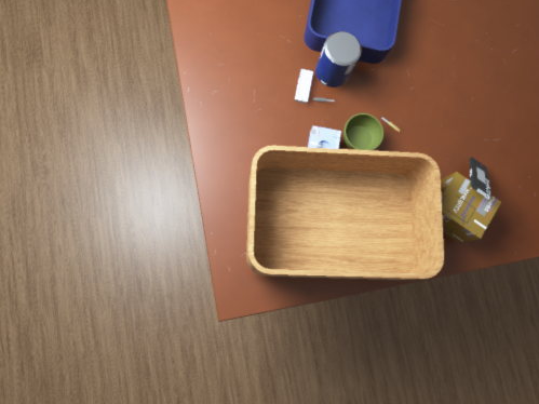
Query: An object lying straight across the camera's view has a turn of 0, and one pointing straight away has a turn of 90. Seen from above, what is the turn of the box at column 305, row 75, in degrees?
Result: About 79°
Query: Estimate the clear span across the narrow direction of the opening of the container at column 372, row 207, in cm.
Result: About 21 cm
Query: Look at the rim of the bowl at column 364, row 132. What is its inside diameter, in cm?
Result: About 8 cm
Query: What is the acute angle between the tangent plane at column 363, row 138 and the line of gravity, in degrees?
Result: About 90°
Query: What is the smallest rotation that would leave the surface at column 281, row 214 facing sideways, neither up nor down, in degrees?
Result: About 90°
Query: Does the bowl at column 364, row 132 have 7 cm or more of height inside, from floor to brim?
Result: No
